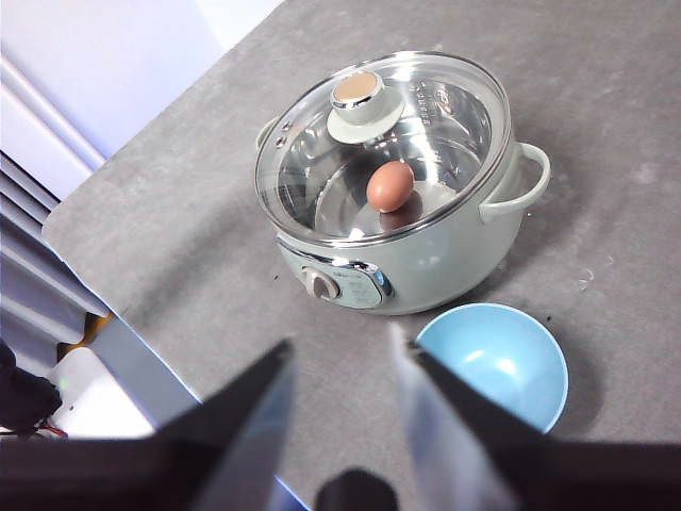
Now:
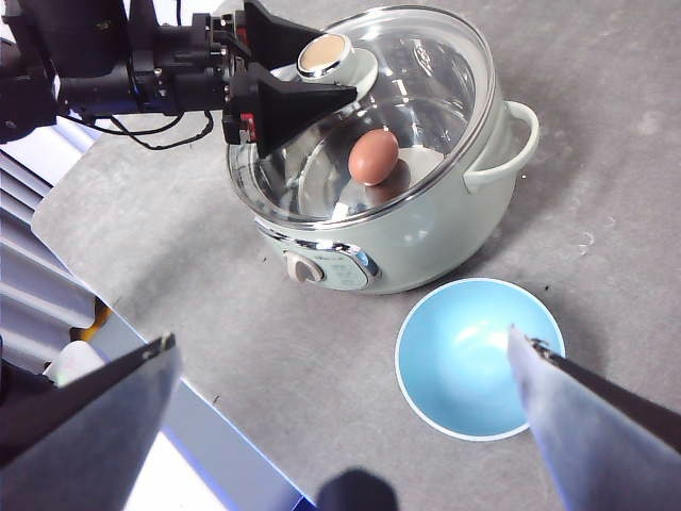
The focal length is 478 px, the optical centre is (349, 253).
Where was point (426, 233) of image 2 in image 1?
[438, 259]
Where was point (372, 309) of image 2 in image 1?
[381, 330]
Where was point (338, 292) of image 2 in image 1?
[348, 311]
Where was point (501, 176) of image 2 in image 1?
[513, 210]
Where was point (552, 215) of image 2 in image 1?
[555, 251]
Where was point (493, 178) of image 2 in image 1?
[505, 211]
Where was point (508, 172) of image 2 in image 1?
[518, 207]
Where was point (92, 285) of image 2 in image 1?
[100, 293]
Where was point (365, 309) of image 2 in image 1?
[373, 329]
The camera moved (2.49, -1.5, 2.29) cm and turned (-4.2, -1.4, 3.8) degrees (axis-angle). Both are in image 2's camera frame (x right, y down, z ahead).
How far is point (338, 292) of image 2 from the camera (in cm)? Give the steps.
In image 1: (348, 311)
Lens distortion: small
Corrected for the turn = (348, 311) rotated by (4.2, 1.4, -3.8) degrees = (362, 275)
Disparity in x = 362 - 338 = 24 px
Pixels from centre = 362 - 349 = 13 px
Depth = (focal length × move right - pixels from centre × move ahead) / disparity = (478 × 2.49 - 13 × 2.29) / 24 = (1190.22 - 29.77) / 24 = 1160.45 / 24 = 48.4 cm
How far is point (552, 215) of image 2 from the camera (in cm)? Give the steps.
In image 1: (555, 251)
Lens distortion: small
Corrected for the turn = (555, 251) rotated by (4.2, 1.4, -3.8) degrees = (568, 201)
Disparity in x = 568 - 552 = 16 px
Pixels from centre = 568 - 349 = 219 px
Depth = (focal length × move right - pixels from centre × move ahead) / disparity = (478 × 2.49 - 219 × 2.29) / 16 = (1190.22 - 501.51) / 16 = 688.71 / 16 = 43.0 cm
